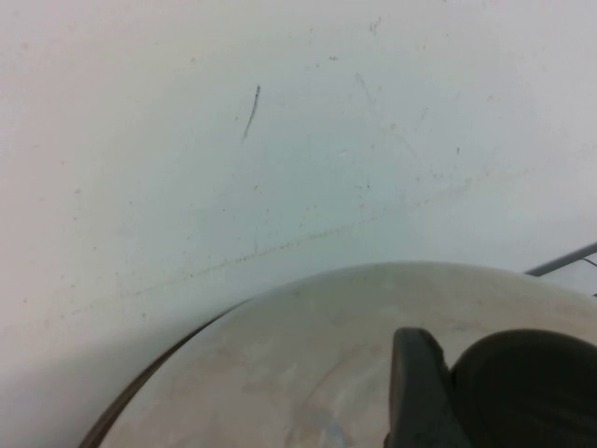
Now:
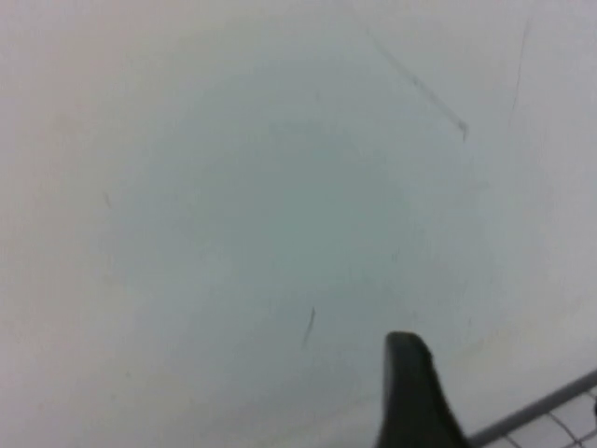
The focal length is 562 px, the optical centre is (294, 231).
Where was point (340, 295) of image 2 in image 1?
[300, 64]
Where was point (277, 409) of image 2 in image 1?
[213, 230]
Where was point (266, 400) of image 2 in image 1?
[197, 214]
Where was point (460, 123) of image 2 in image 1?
out of view
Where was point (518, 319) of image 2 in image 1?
[517, 154]
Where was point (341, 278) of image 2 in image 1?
[304, 35]
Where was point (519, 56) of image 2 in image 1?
out of view
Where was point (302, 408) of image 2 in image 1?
[246, 234]
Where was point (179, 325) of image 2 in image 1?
[59, 58]
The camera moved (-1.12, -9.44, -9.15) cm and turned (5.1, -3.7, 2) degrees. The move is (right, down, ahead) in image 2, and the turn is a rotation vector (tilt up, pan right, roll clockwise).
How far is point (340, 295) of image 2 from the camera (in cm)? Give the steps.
Same point in image 1: (300, 64)
Lens distortion: small
With the camera's turn undone = (300, 64) rotated by (-5.1, 3.7, -2) degrees = (331, 116)
Disparity in y = 116 - 295 = -179 px
Pixels from centre = 116 - 231 = -115 px
Depth = (focal length * move down - pixels from centre * move ahead) / disparity = (562 * (-9.44) - (-115) * (-9.15)) / (-179) = (-5305.28 - 1052.25) / (-179) = -6357.53 / (-179) = 35.5 cm
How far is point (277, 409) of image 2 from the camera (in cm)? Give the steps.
Same point in image 1: (213, 230)
Lens distortion: small
With the camera's turn undone = (213, 230) rotated by (-5.1, 3.7, -2) degrees = (250, 282)
Disparity in y = 282 - 409 = -127 px
Pixels from centre = 282 - 231 = 51 px
Depth = (focal length * move down - pixels from centre * move ahead) / disparity = (562 * (-9.44) - 51 * (-9.15)) / (-127) = (-5305.28 - (-466.65)) / (-127) = -4838.63 / (-127) = 38.1 cm
